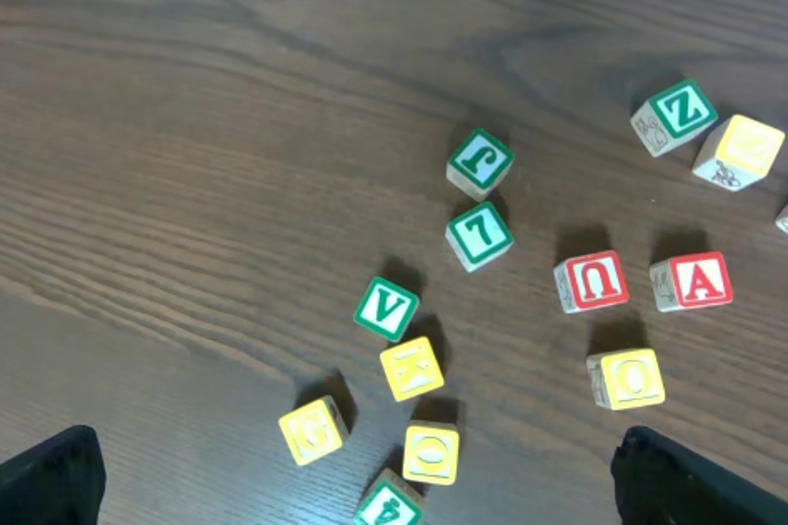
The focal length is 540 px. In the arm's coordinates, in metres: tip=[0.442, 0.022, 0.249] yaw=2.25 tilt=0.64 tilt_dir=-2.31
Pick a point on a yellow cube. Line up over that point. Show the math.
Yellow cube: pixel (410, 364)
Going straight down, the gripper lands at: (392, 395)
Offset right in the picture ≈ 0.011 m
Offset up in the picture ≈ 0.018 m
Picture right, in the arm's axes = (cos(yaw), sin(yaw)) = (cos(2.25), sin(2.25)) = (-0.628, 0.778)
Picture up, in the arm's axes = (-sin(yaw), cos(yaw)) = (-0.778, -0.628)
Move = offset right × picture right + offset up × picture up = 0.011 × (-0.628, 0.778) + 0.018 × (-0.778, -0.628) = (-0.021, -0.003) m
Target = tip + move = (0.442, 0.022) + (-0.021, -0.003) = (0.421, 0.019) m
Length of the move = √((-0.021)² + (-0.003)²) = 0.021 m
Lined up to begin with (within 0.02 m)? 0.021 ≥ 0.02, so no
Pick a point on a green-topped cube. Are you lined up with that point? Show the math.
Green-topped cube: pixel (477, 232)
Going straight down, the gripper lands at: (392, 395)
Offset right in the picture ≈ 0.051 m
Offset up in the picture ≈ 0.095 m
Picture right, in the arm's axes = (cos(yaw), sin(yaw)) = (cos(2.25), sin(2.25)) = (-0.628, 0.778)
Picture up, in the arm's axes = (-sin(yaw), cos(yaw)) = (-0.778, -0.628)
Move = offset right × picture right + offset up × picture up = 0.051 × (-0.628, 0.778) + 0.095 × (-0.778, -0.628) = (-0.106, -0.020) m
Target = tip + move = (0.442, 0.022) + (-0.106, -0.020) = (0.336, 0.002) m
Length of the move = √((-0.106)² + (-0.020)²) = 0.108 m
Lined up (within 0.02 m)? 0.108 ≥ 0.02, so no
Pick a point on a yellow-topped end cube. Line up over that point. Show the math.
Yellow-topped end cube: pixel (310, 425)
Going straight down, the gripper lands at: (392, 395)
Offset right in the picture ≈ -0.048 m
Offset up in the picture ≈ -0.019 m
Picture right, in the arm's axes = (cos(yaw), sin(yaw)) = (cos(2.25), sin(2.25)) = (-0.628, 0.778)
Picture up, in the arm's axes = (-sin(yaw), cos(yaw)) = (-0.778, -0.628)
Move = offset right × picture right + offset up × picture up = -0.048 × (-0.628, 0.778) + (-0.019) × (-0.778, -0.628) = (0.045, -0.025) m
Target = tip + move = (0.442, 0.022) + (0.045, -0.025) = (0.487, -0.003) m
Length of the move = √(0.045² + (-0.025)²) = 0.051 m
Lined up to begin with (within 0.02 m)? 0.051 ≥ 0.02, so no
